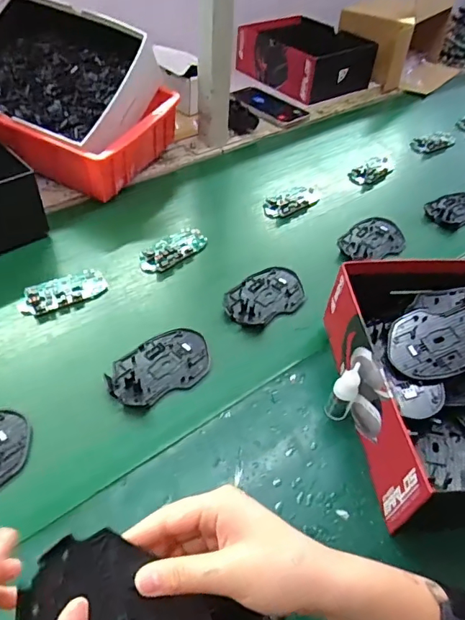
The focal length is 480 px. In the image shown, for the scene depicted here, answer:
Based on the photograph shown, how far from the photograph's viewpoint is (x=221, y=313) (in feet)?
1.84

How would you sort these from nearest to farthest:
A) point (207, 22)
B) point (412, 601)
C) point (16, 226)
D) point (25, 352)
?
point (412, 601) < point (25, 352) < point (16, 226) < point (207, 22)

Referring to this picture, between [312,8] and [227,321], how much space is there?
6.346 ft

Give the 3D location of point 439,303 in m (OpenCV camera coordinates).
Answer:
(0.220, -0.007, 0.509)

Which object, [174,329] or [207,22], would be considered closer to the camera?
[174,329]

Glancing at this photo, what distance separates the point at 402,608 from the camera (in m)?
0.29

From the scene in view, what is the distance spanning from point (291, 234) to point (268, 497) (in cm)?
38.2

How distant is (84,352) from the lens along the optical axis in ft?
1.66

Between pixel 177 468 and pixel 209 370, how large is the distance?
11.7 centimetres

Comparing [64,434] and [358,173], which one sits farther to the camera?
[358,173]

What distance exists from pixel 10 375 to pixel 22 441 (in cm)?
8.8

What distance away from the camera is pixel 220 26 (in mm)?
672

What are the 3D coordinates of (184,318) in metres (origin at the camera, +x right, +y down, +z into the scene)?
(-0.055, 0.010, 0.552)

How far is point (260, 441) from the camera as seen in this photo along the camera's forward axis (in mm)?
444

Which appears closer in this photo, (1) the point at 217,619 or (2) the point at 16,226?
(1) the point at 217,619

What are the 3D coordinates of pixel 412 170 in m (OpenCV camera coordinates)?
(0.312, -0.243, 0.829)

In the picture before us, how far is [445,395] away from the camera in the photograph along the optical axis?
446 millimetres

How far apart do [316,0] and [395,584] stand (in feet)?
7.27

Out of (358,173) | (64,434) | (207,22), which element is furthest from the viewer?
(358,173)

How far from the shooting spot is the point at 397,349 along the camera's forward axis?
478 millimetres

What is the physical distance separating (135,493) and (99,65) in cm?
58.6

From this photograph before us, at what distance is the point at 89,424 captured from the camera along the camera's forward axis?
461 millimetres

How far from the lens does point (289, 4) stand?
2060 millimetres
